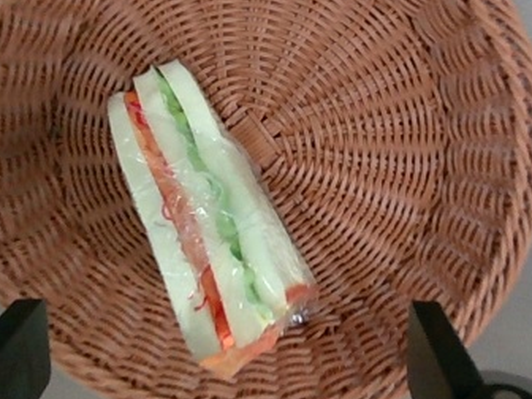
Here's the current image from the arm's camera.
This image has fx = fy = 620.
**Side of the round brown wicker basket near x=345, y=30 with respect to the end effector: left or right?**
It's right for the round brown wicker basket near x=345, y=30.

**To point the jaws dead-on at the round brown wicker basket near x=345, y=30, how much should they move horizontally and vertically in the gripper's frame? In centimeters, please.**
To line the gripper up with the round brown wicker basket near x=345, y=30 in its own frame, it should move 4.8 centimeters to the right and 6.9 centimeters up.

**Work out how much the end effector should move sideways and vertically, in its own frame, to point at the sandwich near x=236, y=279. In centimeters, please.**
In the tool frame, pointing the fingers straight at the sandwich near x=236, y=279 calls for a shift of 0.4 centimeters to the left and 2.5 centimeters down.

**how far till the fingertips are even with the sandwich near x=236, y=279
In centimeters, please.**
Roughly 7.4 centimeters ahead of the tips.

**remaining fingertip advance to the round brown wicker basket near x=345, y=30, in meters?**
About 0.170 meters, forward only.

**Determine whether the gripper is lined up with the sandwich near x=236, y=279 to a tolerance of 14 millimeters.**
no

